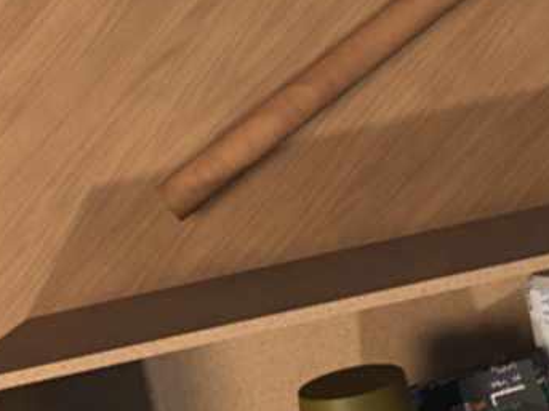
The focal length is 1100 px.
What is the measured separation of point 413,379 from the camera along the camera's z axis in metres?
0.651

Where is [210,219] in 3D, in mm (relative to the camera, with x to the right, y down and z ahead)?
(-38, 8, 649)

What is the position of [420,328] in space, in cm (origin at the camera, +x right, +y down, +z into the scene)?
(8.6, 7.3, 64.9)

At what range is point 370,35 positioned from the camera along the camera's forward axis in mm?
614

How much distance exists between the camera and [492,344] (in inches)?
25.55

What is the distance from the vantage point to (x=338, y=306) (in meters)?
0.480

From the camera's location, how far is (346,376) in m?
0.550

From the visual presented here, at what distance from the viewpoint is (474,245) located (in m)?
0.550

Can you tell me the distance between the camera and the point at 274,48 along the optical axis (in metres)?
0.640

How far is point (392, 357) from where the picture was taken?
0.651 meters

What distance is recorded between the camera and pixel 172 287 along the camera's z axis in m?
0.651
